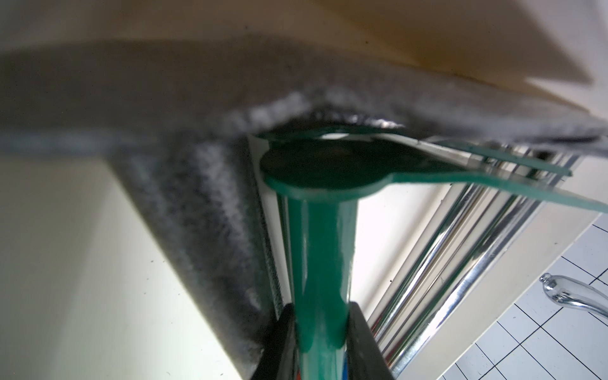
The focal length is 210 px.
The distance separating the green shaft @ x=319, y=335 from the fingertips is 14 millimeters.
